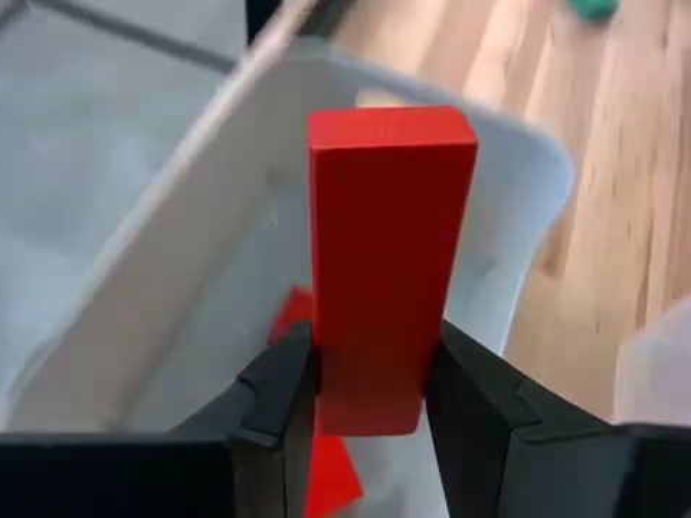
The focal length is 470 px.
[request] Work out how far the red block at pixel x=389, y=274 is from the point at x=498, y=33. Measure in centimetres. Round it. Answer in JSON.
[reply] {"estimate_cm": 33}
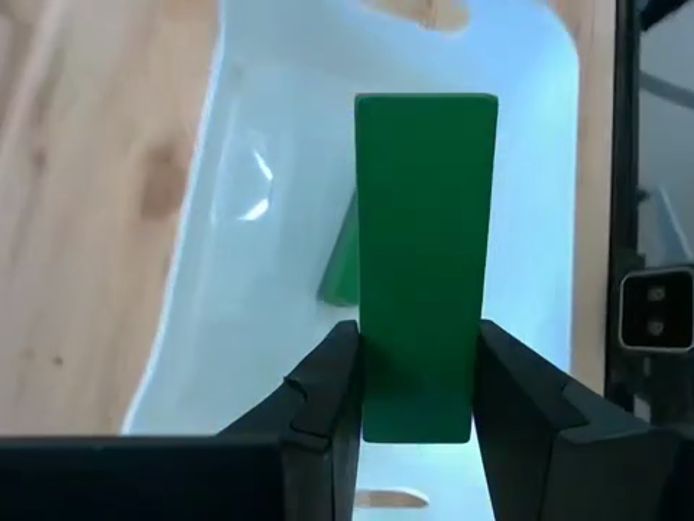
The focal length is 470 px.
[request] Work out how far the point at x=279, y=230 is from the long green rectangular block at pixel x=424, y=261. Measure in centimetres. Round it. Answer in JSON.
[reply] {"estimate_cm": 14}
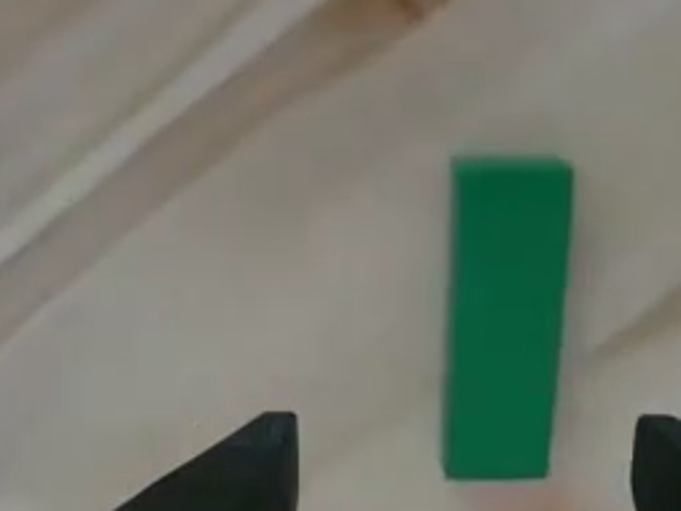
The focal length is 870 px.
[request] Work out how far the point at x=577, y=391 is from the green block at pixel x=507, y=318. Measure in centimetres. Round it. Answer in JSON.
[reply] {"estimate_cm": 3}
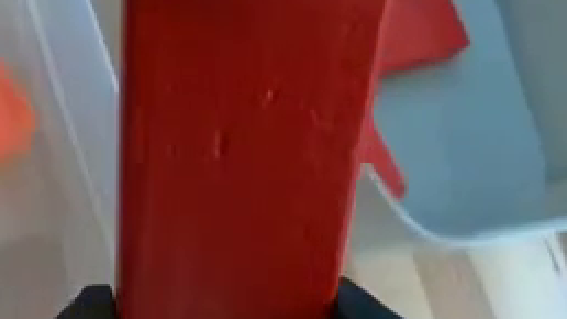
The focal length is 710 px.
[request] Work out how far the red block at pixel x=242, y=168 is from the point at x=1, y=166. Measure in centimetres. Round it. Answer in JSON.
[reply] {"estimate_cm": 20}
